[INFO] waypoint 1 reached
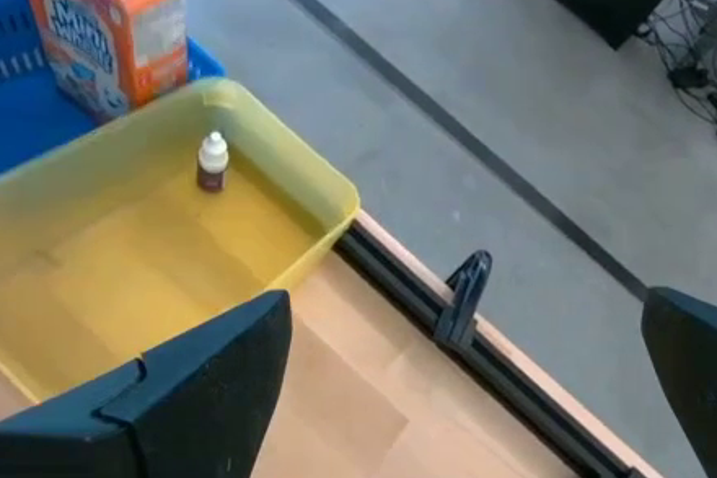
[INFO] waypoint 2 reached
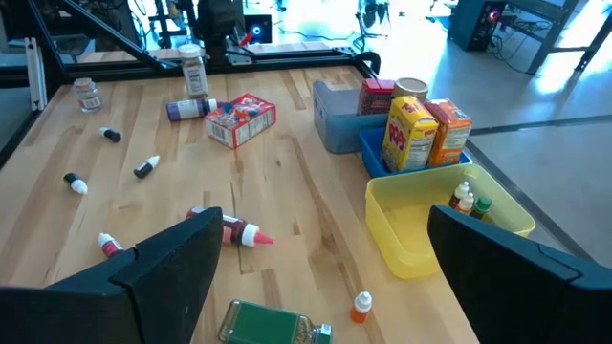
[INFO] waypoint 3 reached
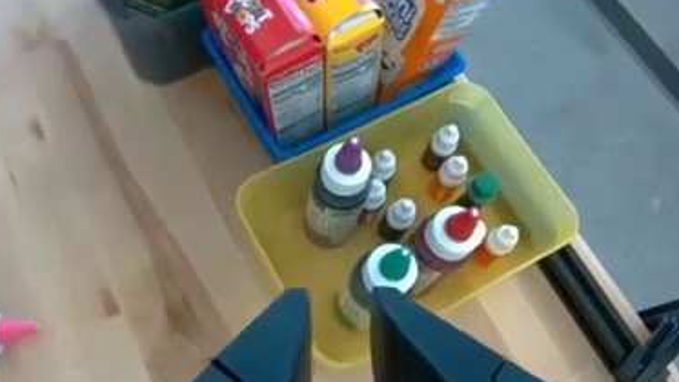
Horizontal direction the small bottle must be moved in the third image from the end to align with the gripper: right.
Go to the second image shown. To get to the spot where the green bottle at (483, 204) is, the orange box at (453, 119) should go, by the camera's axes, 0.03 m right, 0.11 m down and 0.03 m back.
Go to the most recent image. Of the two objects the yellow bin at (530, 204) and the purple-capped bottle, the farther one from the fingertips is the yellow bin.
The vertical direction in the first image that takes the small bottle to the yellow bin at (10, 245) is down.
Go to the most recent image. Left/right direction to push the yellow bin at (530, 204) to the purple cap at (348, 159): left.
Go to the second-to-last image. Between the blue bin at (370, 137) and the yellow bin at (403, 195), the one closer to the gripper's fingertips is the yellow bin.
